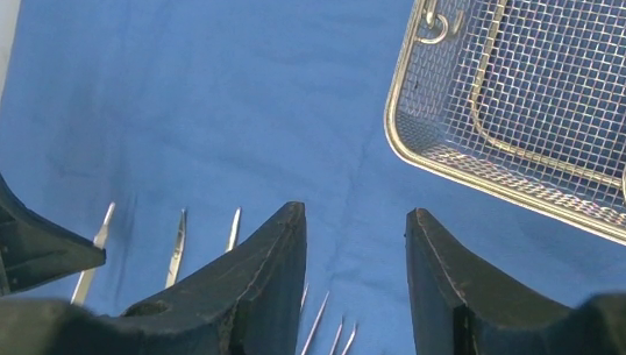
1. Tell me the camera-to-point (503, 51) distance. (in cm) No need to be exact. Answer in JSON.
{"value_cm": 30}
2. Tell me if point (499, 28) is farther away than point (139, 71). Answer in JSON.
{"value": false}
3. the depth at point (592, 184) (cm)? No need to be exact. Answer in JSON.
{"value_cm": 27}
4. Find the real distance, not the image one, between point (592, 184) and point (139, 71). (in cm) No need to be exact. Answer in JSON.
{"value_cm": 43}
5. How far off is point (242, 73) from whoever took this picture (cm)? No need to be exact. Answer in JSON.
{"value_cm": 43}
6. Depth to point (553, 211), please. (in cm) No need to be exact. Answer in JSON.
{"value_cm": 22}
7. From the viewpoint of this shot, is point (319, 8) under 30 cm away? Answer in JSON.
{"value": false}
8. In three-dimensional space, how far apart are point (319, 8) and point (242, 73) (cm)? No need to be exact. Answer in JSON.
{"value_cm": 9}
